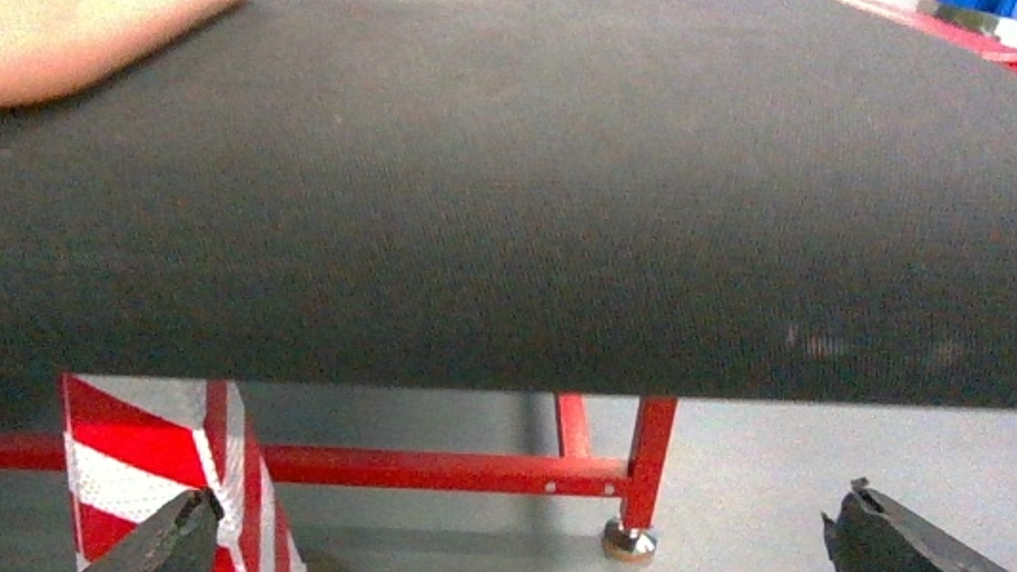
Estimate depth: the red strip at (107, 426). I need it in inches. 25.2 in
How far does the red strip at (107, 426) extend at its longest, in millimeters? 120 mm
